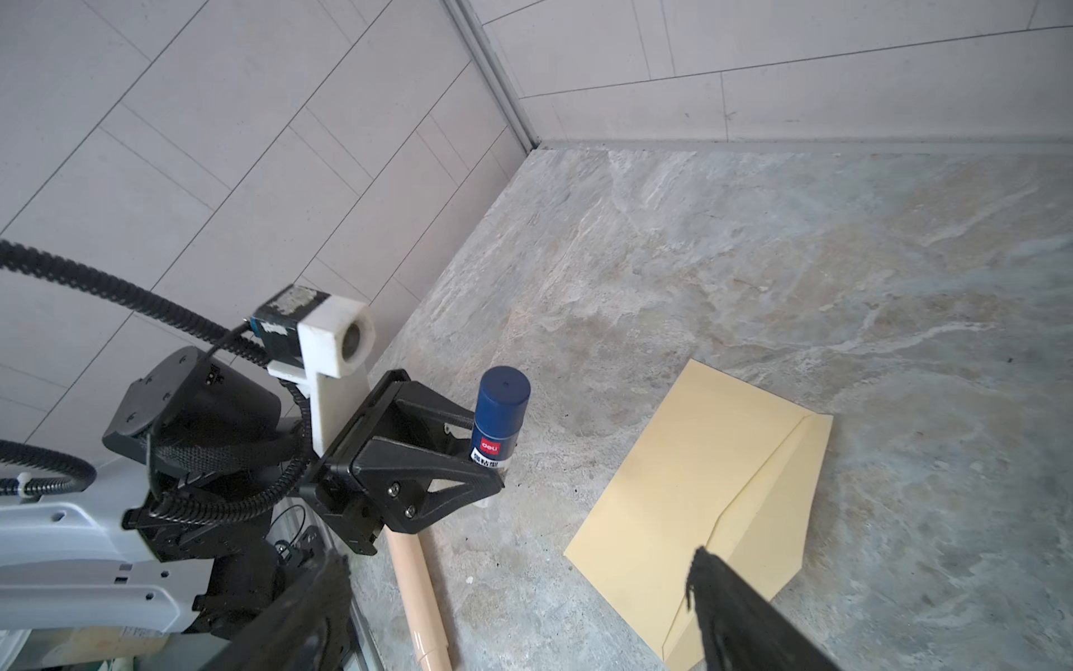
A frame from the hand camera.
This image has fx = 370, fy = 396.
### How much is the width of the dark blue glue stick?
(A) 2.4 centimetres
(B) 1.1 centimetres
(A) 2.4 centimetres

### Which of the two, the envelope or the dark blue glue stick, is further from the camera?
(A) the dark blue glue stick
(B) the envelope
(B) the envelope

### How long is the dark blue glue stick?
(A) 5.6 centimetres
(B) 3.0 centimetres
(A) 5.6 centimetres

